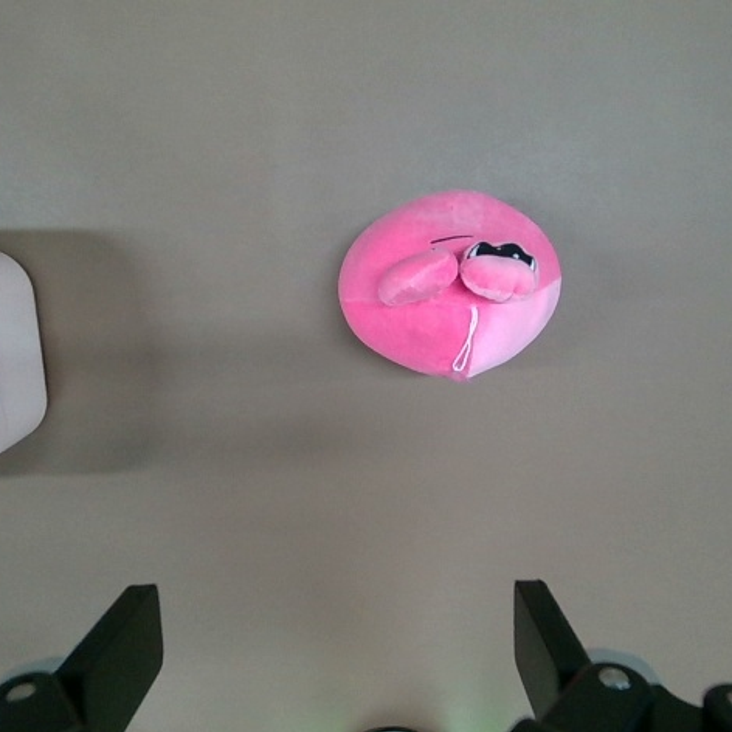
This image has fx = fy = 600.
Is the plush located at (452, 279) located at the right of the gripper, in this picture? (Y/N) Y
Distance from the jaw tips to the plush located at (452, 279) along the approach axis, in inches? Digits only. 11.2
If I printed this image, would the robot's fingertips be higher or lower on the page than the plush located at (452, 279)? lower
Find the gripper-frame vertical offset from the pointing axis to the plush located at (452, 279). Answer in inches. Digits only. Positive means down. -3.8
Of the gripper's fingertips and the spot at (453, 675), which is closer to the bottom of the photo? the spot at (453, 675)
